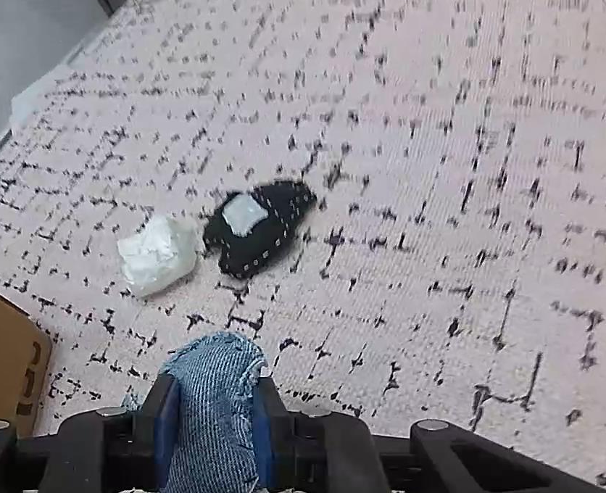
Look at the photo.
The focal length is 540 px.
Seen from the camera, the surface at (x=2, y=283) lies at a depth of 14.3 in.
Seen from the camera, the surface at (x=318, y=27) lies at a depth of 15.4 in.
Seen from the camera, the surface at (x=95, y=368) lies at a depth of 11.6 in.
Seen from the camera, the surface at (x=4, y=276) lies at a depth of 14.4 in.
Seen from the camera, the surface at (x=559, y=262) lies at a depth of 8.9 in.
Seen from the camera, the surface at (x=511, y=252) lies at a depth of 9.4 in.
